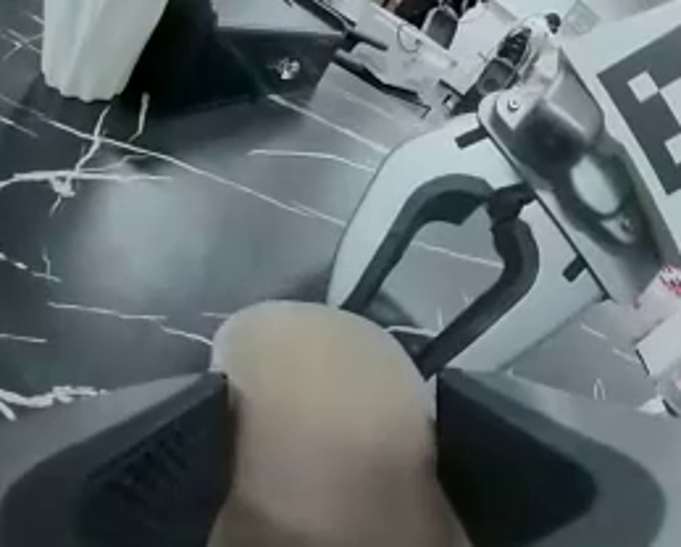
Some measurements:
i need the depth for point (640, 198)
131 mm
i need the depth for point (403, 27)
1380 mm
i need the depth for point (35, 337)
121 mm
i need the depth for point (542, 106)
126 mm
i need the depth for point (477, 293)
314 mm
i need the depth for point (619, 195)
134 mm
